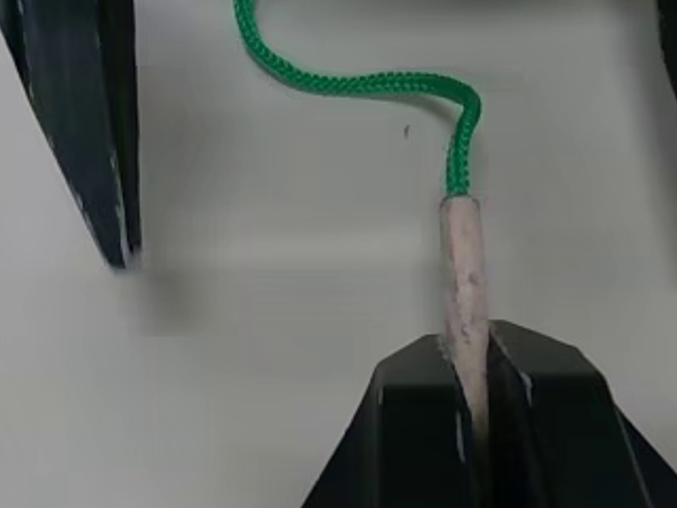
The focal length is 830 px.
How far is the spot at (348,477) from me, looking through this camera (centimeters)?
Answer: 6.9 cm.
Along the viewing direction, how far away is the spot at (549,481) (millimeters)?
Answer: 65 mm.
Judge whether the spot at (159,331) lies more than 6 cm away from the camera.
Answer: Yes.
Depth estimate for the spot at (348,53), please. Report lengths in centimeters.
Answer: 12.2 cm.
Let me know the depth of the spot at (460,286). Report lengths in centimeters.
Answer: 9.9 cm.
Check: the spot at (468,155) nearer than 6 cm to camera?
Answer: No.
